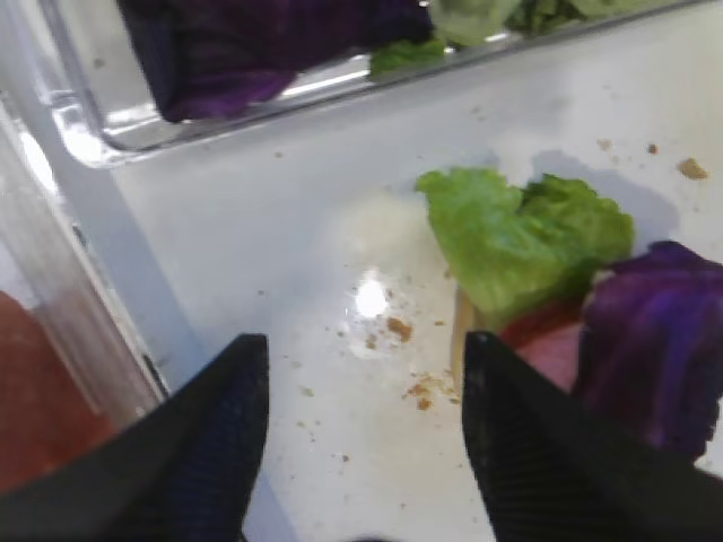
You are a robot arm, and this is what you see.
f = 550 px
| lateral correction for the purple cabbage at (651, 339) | right |
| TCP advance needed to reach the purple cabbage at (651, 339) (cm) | 3.6 |
